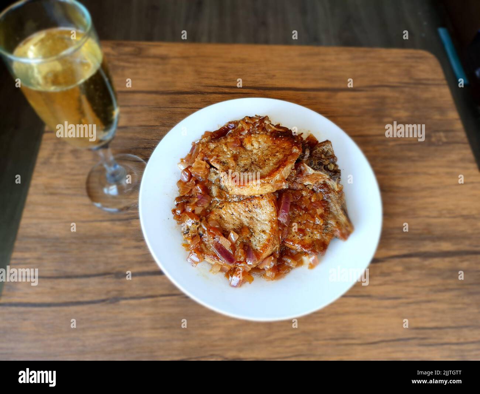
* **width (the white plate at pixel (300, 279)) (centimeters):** 22.9
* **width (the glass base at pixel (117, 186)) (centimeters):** 6.1
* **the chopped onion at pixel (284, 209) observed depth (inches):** 21.6
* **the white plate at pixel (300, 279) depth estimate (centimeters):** 52.9
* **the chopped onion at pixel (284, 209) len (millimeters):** 30
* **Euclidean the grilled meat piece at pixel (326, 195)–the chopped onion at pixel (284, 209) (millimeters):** 47
